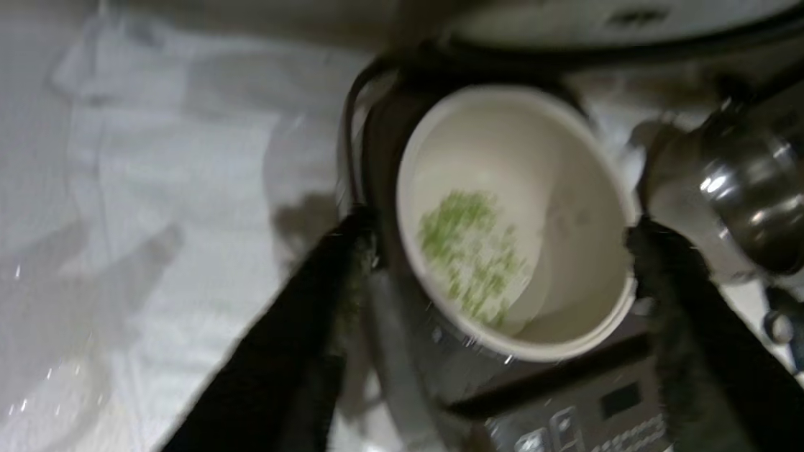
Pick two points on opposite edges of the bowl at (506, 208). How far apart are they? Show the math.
Physical size: about 22.5 cm
Edges: (440, 102), (593, 347)
Apparent size = sqrt((593 - 440)^2 + (347 - 102)^2) = 289 px
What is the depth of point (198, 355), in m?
0.41
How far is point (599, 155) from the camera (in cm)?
41.6
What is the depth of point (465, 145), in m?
0.45
